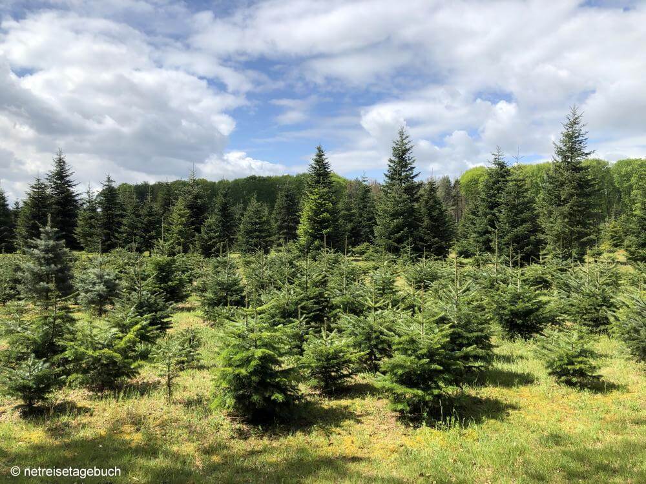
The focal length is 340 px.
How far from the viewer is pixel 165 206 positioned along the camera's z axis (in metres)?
56.8

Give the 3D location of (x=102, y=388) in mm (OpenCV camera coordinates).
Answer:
(-5969, 3959, 9086)

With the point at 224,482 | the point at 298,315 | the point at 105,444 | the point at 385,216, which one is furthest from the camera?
the point at 385,216

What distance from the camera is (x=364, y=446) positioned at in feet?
22.1

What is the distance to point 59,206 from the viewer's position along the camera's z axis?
3906 cm

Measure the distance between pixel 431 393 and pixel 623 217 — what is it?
49.7 meters

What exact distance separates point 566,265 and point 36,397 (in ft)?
84.4

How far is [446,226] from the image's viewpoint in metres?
35.8

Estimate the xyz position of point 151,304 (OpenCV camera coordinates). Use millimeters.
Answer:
(-6317, 2320, 12367)

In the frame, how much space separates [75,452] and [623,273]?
24.9 meters

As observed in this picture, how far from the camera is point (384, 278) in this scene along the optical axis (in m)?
13.6

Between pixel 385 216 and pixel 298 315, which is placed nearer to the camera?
pixel 298 315

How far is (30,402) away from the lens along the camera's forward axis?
300 inches

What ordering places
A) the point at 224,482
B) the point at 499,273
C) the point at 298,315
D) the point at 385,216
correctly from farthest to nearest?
the point at 385,216
the point at 499,273
the point at 298,315
the point at 224,482

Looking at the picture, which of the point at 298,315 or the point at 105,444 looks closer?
the point at 105,444

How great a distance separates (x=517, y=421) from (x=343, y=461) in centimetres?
421

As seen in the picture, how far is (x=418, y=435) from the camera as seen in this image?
7.18 m

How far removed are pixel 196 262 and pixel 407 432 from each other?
23.2 m

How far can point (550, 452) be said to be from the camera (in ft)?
20.2

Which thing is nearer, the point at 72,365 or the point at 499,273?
the point at 72,365

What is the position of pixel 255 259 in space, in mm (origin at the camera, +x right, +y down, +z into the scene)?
(-4630, 1174, 23031)

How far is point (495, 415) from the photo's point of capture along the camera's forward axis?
7883mm

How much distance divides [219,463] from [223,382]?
1.42 m
